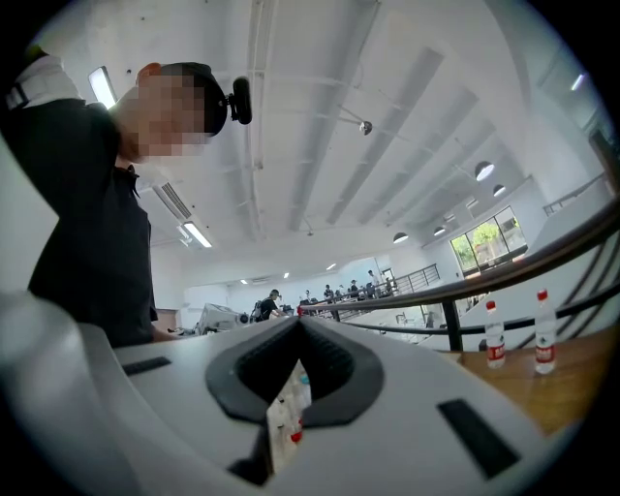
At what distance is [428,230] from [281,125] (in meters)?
7.593

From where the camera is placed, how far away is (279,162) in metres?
2.580

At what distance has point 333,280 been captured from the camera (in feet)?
20.082

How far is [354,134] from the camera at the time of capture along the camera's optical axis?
2362mm

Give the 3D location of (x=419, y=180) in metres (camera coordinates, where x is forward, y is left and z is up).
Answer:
(3.635, -3.685, 2.119)

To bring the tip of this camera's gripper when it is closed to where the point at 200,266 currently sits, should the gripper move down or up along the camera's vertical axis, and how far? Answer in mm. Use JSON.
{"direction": "down", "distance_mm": 584}

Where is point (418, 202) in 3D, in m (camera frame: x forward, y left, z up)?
(4.423, -4.222, 1.649)

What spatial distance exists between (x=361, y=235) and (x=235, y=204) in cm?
457.6

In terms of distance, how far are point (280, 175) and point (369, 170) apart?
2182 mm

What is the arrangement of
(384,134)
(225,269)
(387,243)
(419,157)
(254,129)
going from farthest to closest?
(387,243), (225,269), (419,157), (384,134), (254,129)

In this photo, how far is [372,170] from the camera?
3123 millimetres

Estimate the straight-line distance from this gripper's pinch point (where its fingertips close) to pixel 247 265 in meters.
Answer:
4.836

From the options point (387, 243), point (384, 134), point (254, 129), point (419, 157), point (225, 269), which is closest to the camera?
point (254, 129)

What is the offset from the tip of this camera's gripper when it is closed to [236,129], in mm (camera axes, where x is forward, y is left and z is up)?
(1556, 951, 1773)

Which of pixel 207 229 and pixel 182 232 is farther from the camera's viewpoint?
pixel 207 229

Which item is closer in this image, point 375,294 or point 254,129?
point 254,129

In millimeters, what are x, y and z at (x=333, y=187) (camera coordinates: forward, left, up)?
(3758, -835, 1646)

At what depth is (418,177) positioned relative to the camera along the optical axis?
3506 millimetres

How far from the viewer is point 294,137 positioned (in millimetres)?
2178

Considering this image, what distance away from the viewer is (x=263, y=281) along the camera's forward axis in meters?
5.928

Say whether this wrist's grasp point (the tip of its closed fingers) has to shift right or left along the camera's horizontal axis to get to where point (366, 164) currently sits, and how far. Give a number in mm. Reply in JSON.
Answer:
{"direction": "right", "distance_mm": 1579}

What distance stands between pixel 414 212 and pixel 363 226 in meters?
2.306

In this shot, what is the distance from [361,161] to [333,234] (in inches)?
110.11

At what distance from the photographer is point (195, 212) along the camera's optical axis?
113.24 inches

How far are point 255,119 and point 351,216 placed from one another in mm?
4453

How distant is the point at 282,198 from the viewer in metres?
3.545

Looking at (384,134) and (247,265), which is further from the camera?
(247,265)
